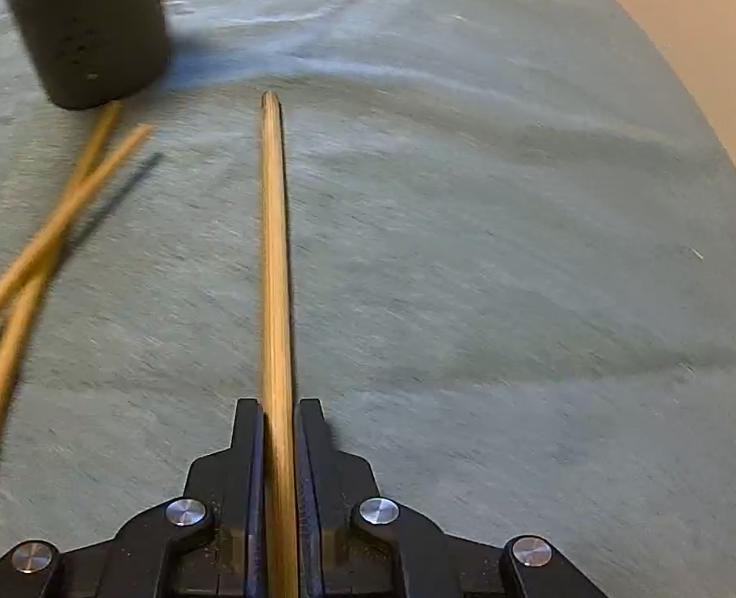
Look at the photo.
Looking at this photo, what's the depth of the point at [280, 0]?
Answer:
The camera is 25.8cm from the point at [280, 0].
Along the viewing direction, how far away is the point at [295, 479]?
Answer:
Roughly 11.4cm from the viewpoint.
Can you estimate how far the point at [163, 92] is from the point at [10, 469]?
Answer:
roughly 17.6cm
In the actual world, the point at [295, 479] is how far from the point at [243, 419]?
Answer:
Close to 2.0cm.
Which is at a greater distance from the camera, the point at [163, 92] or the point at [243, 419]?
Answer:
The point at [163, 92] is farther.
